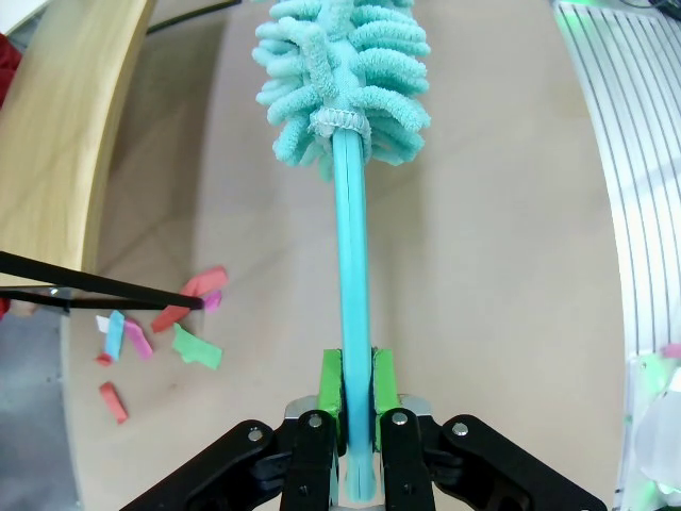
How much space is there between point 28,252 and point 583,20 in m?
0.814

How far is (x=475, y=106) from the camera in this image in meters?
0.345

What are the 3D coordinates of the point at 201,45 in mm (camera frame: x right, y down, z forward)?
(-187, -280, 420)

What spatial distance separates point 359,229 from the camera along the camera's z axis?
12.3 cm

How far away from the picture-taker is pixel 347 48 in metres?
0.125

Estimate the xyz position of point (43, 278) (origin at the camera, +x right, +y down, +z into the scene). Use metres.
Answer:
(-0.167, 0.009, 0.165)

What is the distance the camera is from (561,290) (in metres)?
0.303

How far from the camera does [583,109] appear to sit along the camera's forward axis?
0.327m

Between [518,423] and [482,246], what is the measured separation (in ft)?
0.517

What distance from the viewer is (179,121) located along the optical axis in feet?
1.313

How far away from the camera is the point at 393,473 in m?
0.083

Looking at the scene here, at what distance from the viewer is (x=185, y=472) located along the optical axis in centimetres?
8.3

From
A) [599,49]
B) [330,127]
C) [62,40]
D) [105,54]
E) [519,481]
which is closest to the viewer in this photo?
[519,481]

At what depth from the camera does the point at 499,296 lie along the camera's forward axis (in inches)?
12.27

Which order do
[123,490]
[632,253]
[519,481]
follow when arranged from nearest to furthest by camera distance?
[519,481], [123,490], [632,253]

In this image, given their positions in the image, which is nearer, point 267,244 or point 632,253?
point 267,244

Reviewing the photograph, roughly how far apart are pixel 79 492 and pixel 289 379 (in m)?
0.348

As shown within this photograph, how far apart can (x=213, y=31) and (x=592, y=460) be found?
0.644m

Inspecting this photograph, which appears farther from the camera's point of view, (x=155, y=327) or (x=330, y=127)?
(x=155, y=327)

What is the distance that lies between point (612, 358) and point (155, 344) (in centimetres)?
43.9

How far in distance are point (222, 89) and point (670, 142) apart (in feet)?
2.147

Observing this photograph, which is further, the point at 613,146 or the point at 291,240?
the point at 613,146

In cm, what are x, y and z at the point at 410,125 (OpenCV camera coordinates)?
(2.2, -4.7, 12.6)
